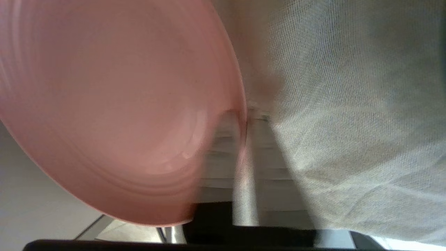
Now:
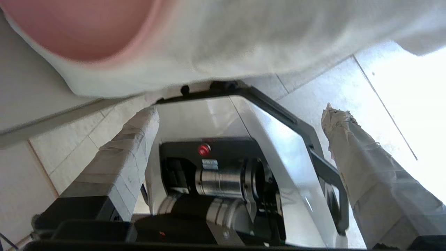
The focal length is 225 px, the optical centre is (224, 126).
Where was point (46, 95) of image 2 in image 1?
[72, 217]
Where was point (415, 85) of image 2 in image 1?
out of view
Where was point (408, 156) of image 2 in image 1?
out of view
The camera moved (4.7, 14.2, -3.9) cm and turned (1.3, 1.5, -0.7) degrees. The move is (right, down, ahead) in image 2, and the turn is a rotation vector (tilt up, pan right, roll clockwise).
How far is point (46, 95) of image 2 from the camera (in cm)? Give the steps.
In image 1: (72, 217)
Lens distortion: small
Corrected for the turn = (72, 217) rotated by (-1.3, -1.5, 0.7) degrees = (61, 223)
Shift in y = 223 - 95 = 128 px
Pixels from centre = 223 - 126 = 97 px
Depth = (focal length * move down - pixels from centre * move ahead) / shift = (225 * 14.2 - 97 * (-3.9)) / 128 = (3195 - (-378.3)) / 128 = 3573.3 / 128 = 27.9 cm
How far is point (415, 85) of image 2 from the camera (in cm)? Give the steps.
In image 1: out of view, so can't triangulate
Depth by eye: about 52.0 cm
